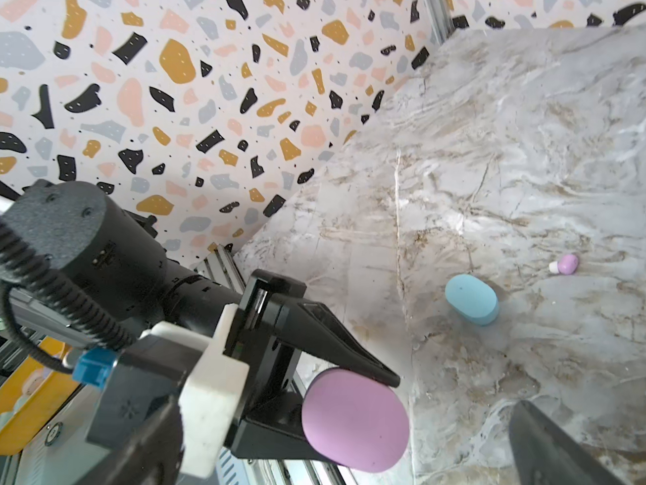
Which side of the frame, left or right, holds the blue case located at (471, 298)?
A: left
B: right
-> B
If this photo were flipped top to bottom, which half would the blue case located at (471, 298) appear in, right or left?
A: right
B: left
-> A
